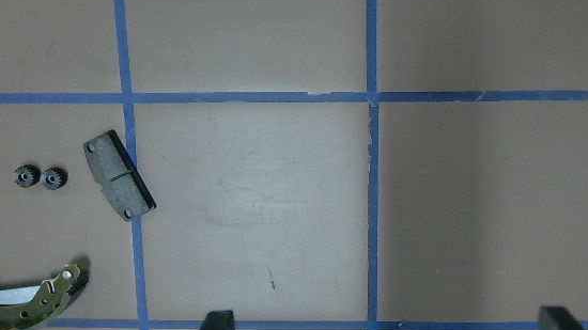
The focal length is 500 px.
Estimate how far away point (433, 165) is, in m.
0.490
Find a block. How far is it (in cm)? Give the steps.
Location: (118, 188)
Edges: (95, 138), (140, 217)
Size in the image = √((140 − 95)² + (217 − 138)²) = 91 px
Physical size ≈ 8.9 cm
Distance from the camera = focal length × physical size ÷ size in the image = 500 × 8.9 ÷ 91 = 48.9 cm
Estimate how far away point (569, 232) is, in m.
0.499
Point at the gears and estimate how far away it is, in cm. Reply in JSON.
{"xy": [37, 176], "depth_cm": 49.9}
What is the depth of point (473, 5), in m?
0.465
